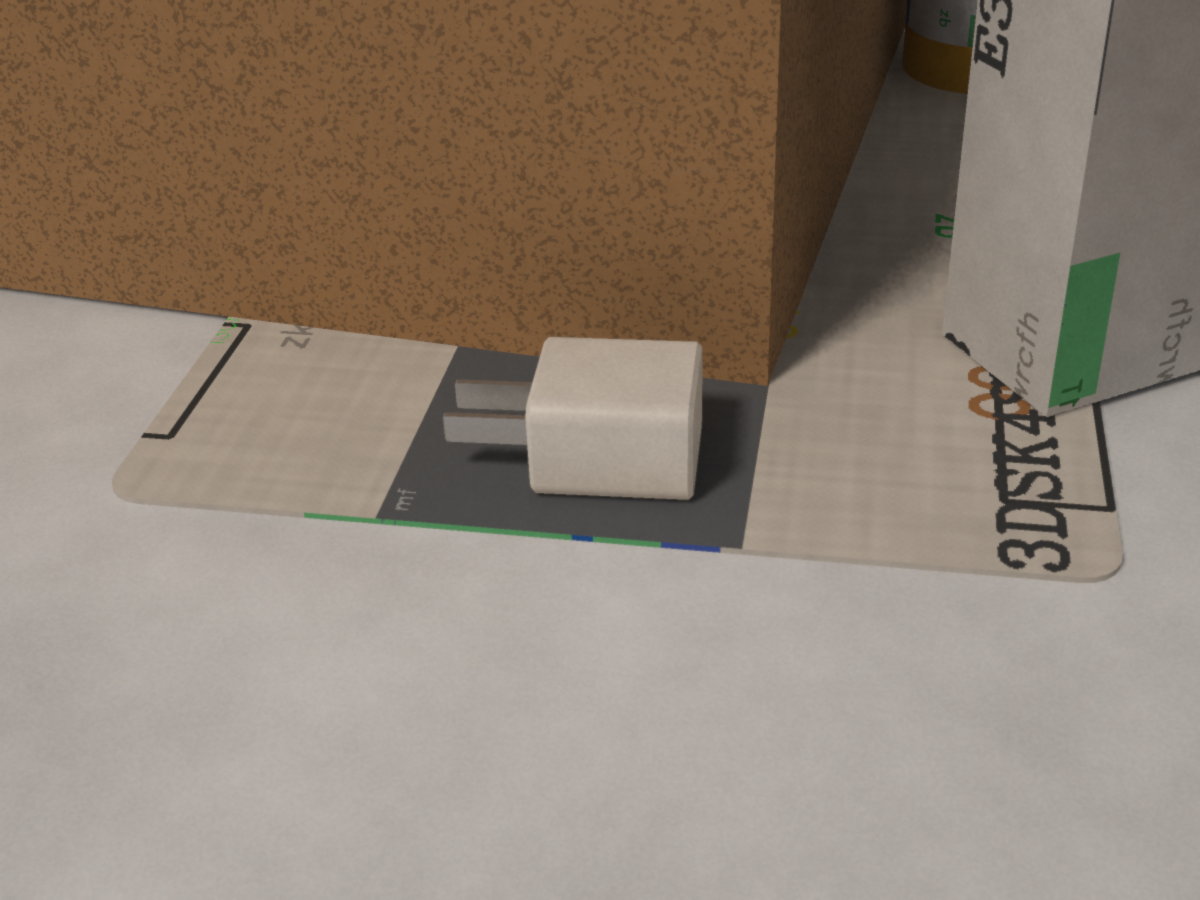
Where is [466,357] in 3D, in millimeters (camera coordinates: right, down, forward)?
(-31, -22, 371)

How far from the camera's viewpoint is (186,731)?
27.4 cm

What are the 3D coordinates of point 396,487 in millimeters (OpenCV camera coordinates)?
(-42, 8, 329)

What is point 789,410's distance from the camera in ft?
1.141

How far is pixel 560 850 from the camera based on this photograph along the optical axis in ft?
0.818

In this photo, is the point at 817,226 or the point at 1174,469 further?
the point at 817,226

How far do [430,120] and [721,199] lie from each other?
6.6 cm

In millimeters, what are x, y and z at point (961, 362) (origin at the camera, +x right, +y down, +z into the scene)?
(83, -20, 362)

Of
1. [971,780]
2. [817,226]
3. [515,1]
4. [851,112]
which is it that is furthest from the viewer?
[851,112]

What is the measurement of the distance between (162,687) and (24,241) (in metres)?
0.161

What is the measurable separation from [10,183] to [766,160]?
0.189m

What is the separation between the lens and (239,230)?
0.374m

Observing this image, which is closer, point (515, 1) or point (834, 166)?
point (515, 1)

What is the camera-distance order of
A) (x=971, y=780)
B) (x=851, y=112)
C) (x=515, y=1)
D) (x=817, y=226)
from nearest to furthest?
1. (x=971, y=780)
2. (x=515, y=1)
3. (x=817, y=226)
4. (x=851, y=112)

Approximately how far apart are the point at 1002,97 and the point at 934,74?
0.175m

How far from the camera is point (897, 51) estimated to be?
52.2cm

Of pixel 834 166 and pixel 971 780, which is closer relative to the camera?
pixel 971 780

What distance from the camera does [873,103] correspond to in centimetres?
48.1

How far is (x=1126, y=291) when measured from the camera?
331mm

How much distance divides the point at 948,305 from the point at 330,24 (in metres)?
0.152

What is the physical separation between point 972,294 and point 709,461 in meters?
0.075

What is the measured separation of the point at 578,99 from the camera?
33.0 cm

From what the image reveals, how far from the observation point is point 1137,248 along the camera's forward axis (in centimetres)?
32.6
